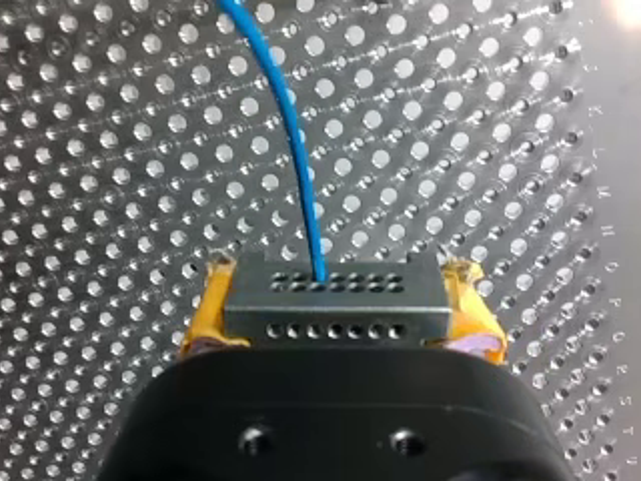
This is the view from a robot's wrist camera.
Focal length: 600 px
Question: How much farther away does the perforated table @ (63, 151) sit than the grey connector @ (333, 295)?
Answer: 23.7 centimetres

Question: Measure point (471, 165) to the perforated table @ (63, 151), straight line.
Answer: 23.0 centimetres

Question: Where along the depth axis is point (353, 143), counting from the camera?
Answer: 33.5 centimetres

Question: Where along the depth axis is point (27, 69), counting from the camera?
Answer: 33.3 centimetres

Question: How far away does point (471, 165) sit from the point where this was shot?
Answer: 32.7 centimetres

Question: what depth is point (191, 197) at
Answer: 35.7 centimetres

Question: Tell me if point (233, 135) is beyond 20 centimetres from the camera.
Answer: yes

